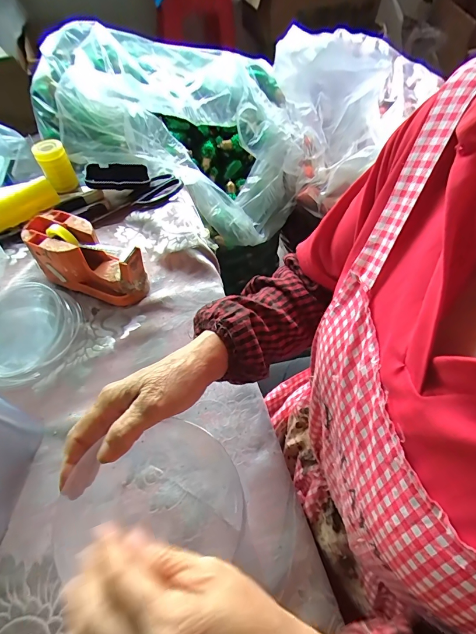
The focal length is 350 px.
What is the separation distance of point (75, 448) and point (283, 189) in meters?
0.804

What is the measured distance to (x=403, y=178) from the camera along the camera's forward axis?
0.230 m

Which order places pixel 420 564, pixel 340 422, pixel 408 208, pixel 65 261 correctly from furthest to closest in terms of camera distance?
1. pixel 65 261
2. pixel 340 422
3. pixel 408 208
4. pixel 420 564

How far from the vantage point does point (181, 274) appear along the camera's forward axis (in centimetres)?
54.2

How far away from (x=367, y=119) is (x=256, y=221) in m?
0.416

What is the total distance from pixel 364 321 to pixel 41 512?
386 millimetres

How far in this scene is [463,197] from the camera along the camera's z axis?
0.173 metres

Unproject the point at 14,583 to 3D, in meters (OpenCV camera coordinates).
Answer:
(-0.218, 0.259, 0.339)

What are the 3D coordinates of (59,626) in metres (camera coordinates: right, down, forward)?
(-0.165, 0.286, 0.322)

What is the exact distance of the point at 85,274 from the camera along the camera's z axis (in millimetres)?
498

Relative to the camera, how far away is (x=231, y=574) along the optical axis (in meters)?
0.193

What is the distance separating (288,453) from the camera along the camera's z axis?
43.6 cm

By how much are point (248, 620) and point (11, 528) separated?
0.317 meters

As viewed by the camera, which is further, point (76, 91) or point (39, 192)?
point (76, 91)

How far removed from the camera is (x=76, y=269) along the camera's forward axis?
1.605 ft

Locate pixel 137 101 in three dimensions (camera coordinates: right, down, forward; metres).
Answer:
(-0.212, -0.456, 0.735)

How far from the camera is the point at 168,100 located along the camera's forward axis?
0.810 metres

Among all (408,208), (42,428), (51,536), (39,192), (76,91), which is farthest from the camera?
(76,91)

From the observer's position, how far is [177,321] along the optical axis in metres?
0.493

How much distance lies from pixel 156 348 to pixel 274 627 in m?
0.343

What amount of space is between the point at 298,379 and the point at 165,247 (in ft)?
0.950

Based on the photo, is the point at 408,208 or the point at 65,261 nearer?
the point at 408,208
